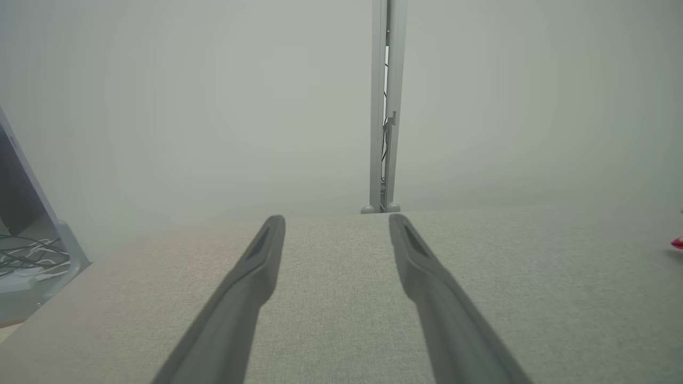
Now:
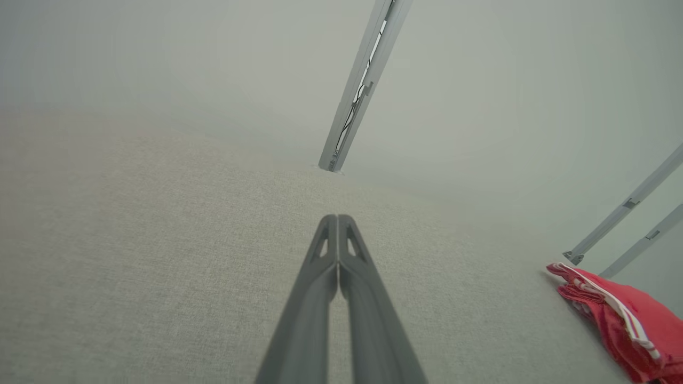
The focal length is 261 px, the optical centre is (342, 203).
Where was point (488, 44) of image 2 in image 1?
[499, 25]
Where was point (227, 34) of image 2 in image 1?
[256, 123]
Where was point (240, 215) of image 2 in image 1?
[315, 297]
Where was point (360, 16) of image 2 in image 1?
[362, 58]
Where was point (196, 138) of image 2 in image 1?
[257, 228]
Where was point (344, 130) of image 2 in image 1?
[384, 159]
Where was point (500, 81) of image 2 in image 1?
[528, 54]
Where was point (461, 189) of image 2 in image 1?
[530, 176]
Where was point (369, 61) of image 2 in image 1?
[385, 93]
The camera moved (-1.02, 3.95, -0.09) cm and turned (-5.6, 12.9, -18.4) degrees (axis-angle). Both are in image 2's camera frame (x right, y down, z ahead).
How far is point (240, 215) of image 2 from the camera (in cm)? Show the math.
Same point in image 1: (315, 297)
Lens distortion: small
With the camera's turn undone = (315, 297) rotated by (5.6, -12.9, 18.4) degrees = (230, 251)
Parallax in y = 251 - 215 = 36 px
Pixels from centre = 251 - 203 = 48 px
Depth = (focal length * move down - pixels from centre * move ahead) / parallax = (261 * 3.95 - 48 * (-0.09)) / 36 = (1030.95 - (-4.32)) / 36 = 1035.27 / 36 = 28.8 cm
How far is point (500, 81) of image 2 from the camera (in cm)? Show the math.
Same point in image 1: (528, 54)
Lens distortion: too large to triangulate
Depth by eye ~ 67.0 cm
